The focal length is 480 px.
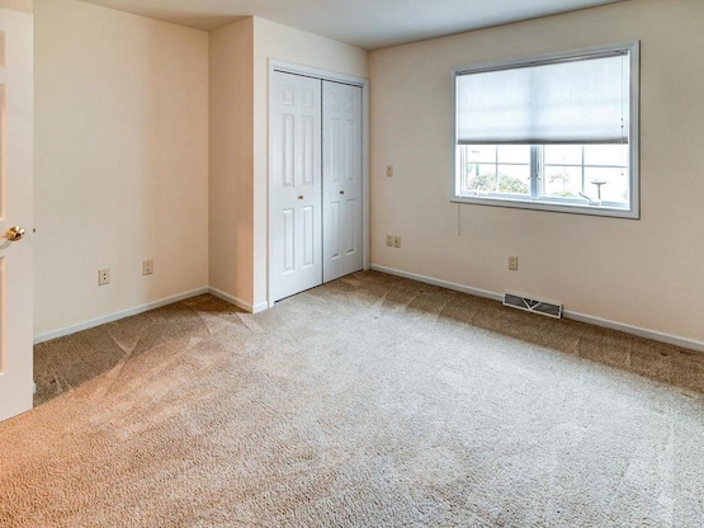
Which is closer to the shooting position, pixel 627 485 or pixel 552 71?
pixel 627 485

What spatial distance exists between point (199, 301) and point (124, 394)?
164cm

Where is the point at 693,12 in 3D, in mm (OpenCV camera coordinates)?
(2158, -1592, 2918)

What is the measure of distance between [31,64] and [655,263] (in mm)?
3865

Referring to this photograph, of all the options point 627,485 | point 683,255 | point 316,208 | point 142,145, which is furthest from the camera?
point 316,208

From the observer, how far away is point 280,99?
4.02 m

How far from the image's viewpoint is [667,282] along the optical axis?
3190 mm

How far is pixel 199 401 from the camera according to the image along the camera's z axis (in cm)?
254

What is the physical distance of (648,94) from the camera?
3.14 metres

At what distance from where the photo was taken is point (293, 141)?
422cm

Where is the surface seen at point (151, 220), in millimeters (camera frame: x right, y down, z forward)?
(-1630, -357, 3962)

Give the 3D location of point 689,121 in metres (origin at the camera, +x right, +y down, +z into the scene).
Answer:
(2.18, -0.92, 2.98)

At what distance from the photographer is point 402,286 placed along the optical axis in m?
4.65

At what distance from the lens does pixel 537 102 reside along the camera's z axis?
3709mm

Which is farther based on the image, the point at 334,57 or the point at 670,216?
the point at 334,57

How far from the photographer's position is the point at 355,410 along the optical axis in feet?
7.98

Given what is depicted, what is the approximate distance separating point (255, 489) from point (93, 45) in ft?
10.7

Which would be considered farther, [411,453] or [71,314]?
[71,314]

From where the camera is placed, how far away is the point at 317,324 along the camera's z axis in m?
3.67

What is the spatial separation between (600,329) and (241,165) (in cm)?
309

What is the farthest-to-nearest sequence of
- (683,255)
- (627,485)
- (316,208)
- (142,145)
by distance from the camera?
1. (316,208)
2. (142,145)
3. (683,255)
4. (627,485)

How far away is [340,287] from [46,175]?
8.20 feet

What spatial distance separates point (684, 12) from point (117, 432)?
4.06 metres
